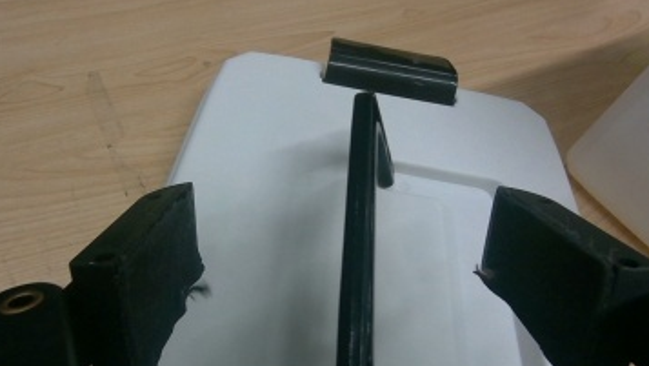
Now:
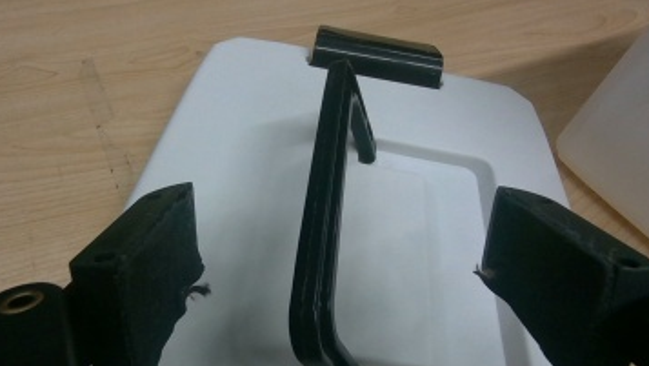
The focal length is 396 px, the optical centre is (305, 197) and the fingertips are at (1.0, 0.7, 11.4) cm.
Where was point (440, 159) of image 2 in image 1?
[457, 181]
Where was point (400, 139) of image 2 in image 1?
[417, 161]
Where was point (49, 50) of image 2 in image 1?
[53, 62]
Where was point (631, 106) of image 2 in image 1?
[645, 127]
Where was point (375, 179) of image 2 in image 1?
[394, 203]
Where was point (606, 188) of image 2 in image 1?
[615, 203]
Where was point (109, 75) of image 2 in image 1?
[117, 89]
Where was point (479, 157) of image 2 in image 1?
[493, 178]
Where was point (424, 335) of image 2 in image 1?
out of view
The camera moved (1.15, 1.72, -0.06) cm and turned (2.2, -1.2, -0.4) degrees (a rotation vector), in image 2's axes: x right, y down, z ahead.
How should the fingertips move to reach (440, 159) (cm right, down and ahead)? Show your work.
In image 1: (457, 181)
Lens distortion: small
Without the rotation = (457, 181) rotated by (-2.2, 1.2, 0.4) degrees = (467, 197)
Disparity in y = 197 − 159 = 38 px
Pixels from centre = 197 − 197 = 0 px
Depth = (focal length × move down − pixels from centre × move ahead) ÷ disparity = (396 × 1.72 − 0 × (-0.06)) ÷ 38 = (681.12 − 0) ÷ 38 = 681.12 ÷ 38 = 17.9 cm
Right of the camera = (x − centre x) × depth ÷ focal length = (440 − 305) × 17.9 ÷ 396 = 6.1 cm
Down from the camera = (y − centre y) × depth ÷ focal length = (159 − 197) × 17.9 ÷ 396 = -1.7 cm
Offset = (right, down, depth) − fingertips = (6.1, -1.7, 17.9) − (1.0, 0.7, 11.4) = (5.1, -2.4, 6.5) cm
Would closing now pinch that exact spot? no
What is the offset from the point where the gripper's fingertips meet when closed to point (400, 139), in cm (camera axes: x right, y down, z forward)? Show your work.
In image 1: (417, 161)
Lens distortion: small
Without the rotation = (417, 161) rotated by (-2.2, 1.2, 0.4) degrees = (426, 177)
Disparity in y = 177 − 139 = 38 px
Pixels from centre = 177 − 197 = -20 px
Depth = (focal length × move down − pixels from centre × move ahead) ÷ disparity = (396 × 1.72 − (-20) × (-0.06)) ÷ 38 = (681.12 − 1.2) ÷ 38 = 679.92 ÷ 38 = 17.9 cm
Right of the camera = (x − centre x) × depth ÷ focal length = (400 − 305) × 17.9 ÷ 396 = 4.3 cm
Down from the camera = (y − centre y) × depth ÷ focal length = (139 − 197) × 17.9 ÷ 396 = -2.6 cm
Offset = (right, down, depth) − fingertips = (4.3, -2.6, 17.9) − (1.0, 0.7, 11.4) = (3.3, -3.3, 6.5) cm
Would closing now pinch that exact spot? no
